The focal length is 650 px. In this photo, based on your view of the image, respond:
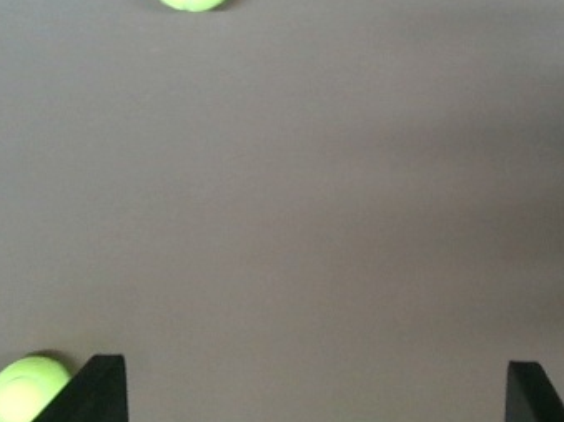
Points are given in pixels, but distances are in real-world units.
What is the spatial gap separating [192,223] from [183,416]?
0.693ft

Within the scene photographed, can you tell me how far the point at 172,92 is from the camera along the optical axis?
0.56 metres

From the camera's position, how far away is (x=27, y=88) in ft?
1.85

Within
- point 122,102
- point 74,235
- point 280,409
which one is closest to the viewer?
point 122,102

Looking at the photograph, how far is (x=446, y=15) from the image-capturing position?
1.728 feet

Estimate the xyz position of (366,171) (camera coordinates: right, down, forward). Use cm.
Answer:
(7.8, -3.6, 58.2)

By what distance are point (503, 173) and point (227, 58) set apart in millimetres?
270

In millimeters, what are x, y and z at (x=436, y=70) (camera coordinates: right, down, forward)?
(135, -123, 545)

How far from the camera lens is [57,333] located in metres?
0.65

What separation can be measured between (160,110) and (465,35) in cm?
27.1

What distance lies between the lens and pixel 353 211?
23.49 inches

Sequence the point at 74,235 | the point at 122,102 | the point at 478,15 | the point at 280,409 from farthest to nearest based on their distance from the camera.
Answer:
the point at 280,409
the point at 74,235
the point at 122,102
the point at 478,15

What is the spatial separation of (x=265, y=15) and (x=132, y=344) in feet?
1.12

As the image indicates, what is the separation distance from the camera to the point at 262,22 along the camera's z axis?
0.54 m

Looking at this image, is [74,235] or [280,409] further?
[280,409]

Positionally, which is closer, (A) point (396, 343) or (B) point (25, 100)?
(B) point (25, 100)

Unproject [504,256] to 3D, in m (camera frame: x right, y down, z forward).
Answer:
(0.215, 0.044, 0.609)

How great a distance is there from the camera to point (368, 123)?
56.5 cm

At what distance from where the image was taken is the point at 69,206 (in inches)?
23.76

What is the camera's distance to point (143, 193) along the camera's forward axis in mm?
596

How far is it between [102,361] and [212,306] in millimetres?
487

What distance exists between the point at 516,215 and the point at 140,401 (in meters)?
0.41

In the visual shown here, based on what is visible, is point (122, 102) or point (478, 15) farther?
point (122, 102)
